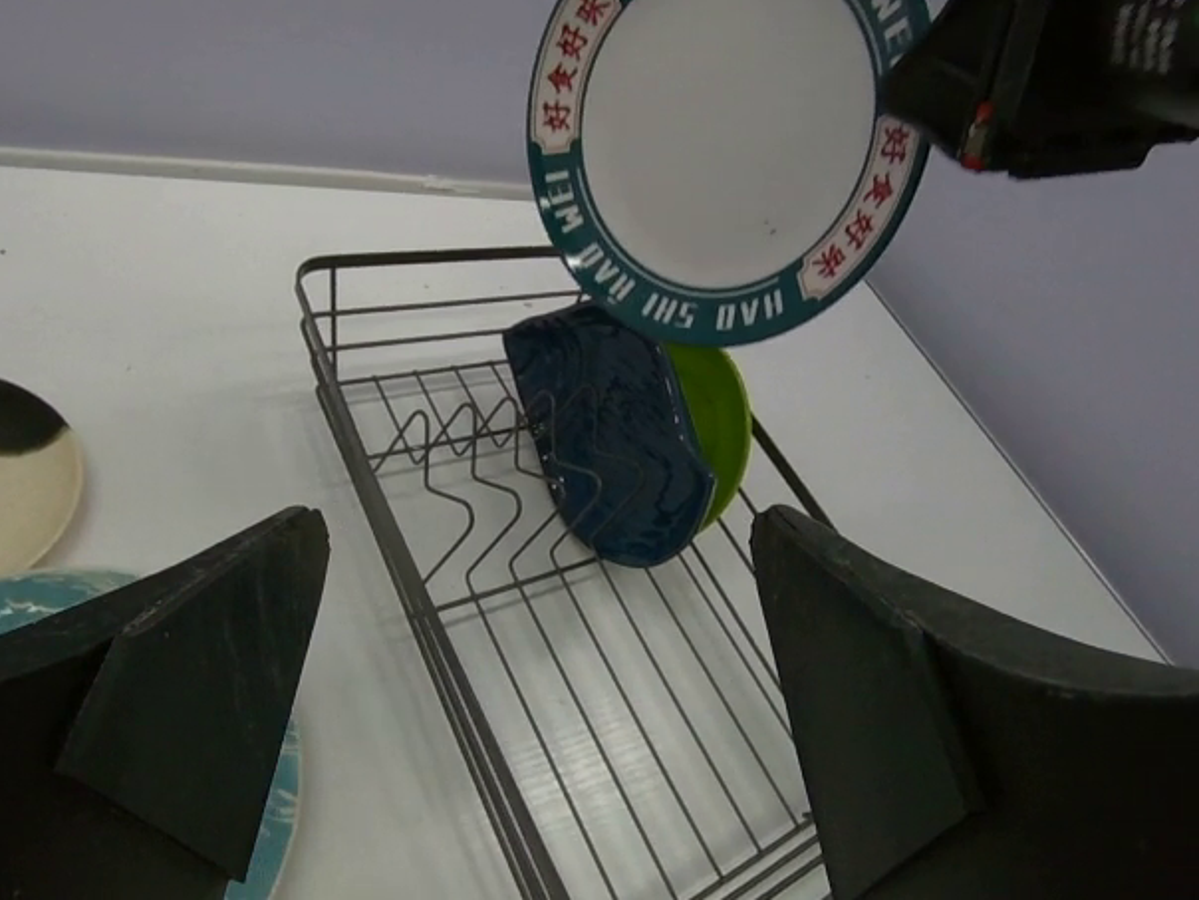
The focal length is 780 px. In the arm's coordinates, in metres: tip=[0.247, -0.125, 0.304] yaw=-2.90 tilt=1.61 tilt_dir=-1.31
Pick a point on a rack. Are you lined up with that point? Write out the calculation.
Rack: pixel (614, 706)
Where the gripper would land if lowered straight down: (337, 867)
Gap right in the image ≈ 0.140 m
Gap up in the image ≈ 0.094 m
Image right, in the arm's axes = (cos(yaw), sin(yaw)) = (cos(-2.90), sin(-2.90)) = (-0.971, -0.239)
Image up, in the arm's axes = (-sin(yaw), cos(yaw)) = (0.239, -0.971)
Move = gap right × image right + gap up × image up = 0.140 × (-0.971, -0.239) + 0.094 × (0.239, -0.971) = (-0.113, -0.125) m
New position = tip + move = (0.247, -0.125) + (-0.113, -0.125) = (0.134, -0.250) m
Length of the move = √((-0.113)² + (-0.125)²) = 0.169 m
Lined up (within 0.02 m)? 0.169 ≥ 0.02, so no
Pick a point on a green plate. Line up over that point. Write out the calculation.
Green plate: pixel (711, 382)
Where the gripper would land if lowered straight down: (337, 867)
Gap right in the image ≈ 0.162 m
Gap up in the image ≈ 0.256 m
Image right, in the arm's axes = (cos(yaw), sin(yaw)) = (cos(-2.90), sin(-2.90)) = (-0.971, -0.239)
Image up, in the arm's axes = (-sin(yaw), cos(yaw)) = (0.239, -0.971)
Move = gap right × image right + gap up × image up = 0.162 × (-0.971, -0.239) + 0.256 × (0.239, -0.971) = (-0.096, -0.287) m
New position = tip + move = (0.247, -0.125) + (-0.096, -0.287) = (0.151, -0.412) m
Length of the move = √((-0.096)² + (-0.287)²) = 0.303 m
Lined up to begin with (within 0.02 m)? 0.303 ≥ 0.02, so no
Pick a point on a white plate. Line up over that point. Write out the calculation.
White plate: pixel (725, 179)
Where the gripper would land if lowered straight down: (337, 867)
Gap right in the image ≈ 0.097 m
Gap up in the image ≈ 0.241 m
Image right, in the arm's axes = (cos(yaw), sin(yaw)) = (cos(-2.90), sin(-2.90)) = (-0.971, -0.239)
Image up, in the arm's axes = (-sin(yaw), cos(yaw)) = (0.239, -0.971)
Move = gap right × image right + gap up × image up = 0.097 × (-0.971, -0.239) + 0.241 × (0.239, -0.971) = (-0.037, -0.257) m
New position = tip + move = (0.247, -0.125) + (-0.037, -0.257) = (0.210, -0.382) m
Length of the move = √((-0.037)² + (-0.257)²) = 0.260 m
Lined up to begin with (within 0.02 m)? 0.260 ≥ 0.02, so no
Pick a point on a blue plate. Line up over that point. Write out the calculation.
Blue plate: pixel (614, 438)
Where the gripper would land if lowered straight down: (337, 867)
Gap right in the image ≈ 0.111 m
Gap up in the image ≈ 0.223 m
Image right, in the arm's axes = (cos(yaw), sin(yaw)) = (cos(-2.90), sin(-2.90)) = (-0.971, -0.239)
Image up, in the arm's axes = (-sin(yaw), cos(yaw)) = (0.239, -0.971)
Move = gap right × image right + gap up × image up = 0.111 × (-0.971, -0.239) + 0.223 × (0.239, -0.971) = (-0.054, -0.243) m
New position = tip + move = (0.247, -0.125) + (-0.054, -0.243) = (0.193, -0.368) m
Length of the move = √((-0.054)² + (-0.243)²) = 0.249 m
Lined up to begin with (within 0.02 m)? 0.249 ≥ 0.02, so no
